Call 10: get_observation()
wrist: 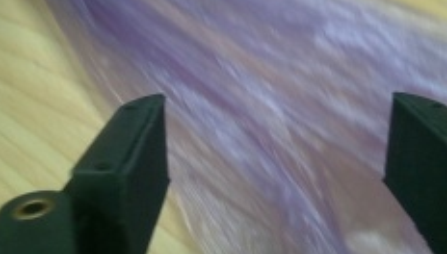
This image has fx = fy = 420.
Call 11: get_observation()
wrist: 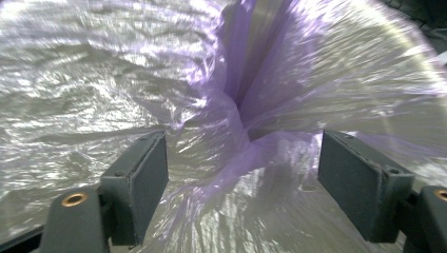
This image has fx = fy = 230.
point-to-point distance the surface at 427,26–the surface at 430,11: 10.5 cm
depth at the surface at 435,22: 136.5 cm
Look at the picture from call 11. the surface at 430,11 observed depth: 137.8 cm
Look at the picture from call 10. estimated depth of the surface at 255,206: 15.6 cm
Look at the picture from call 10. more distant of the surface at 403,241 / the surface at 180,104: the surface at 180,104
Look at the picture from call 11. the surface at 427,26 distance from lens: 144.7 cm
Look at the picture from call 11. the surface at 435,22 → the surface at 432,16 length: 4.2 cm
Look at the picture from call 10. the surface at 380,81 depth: 18.5 cm
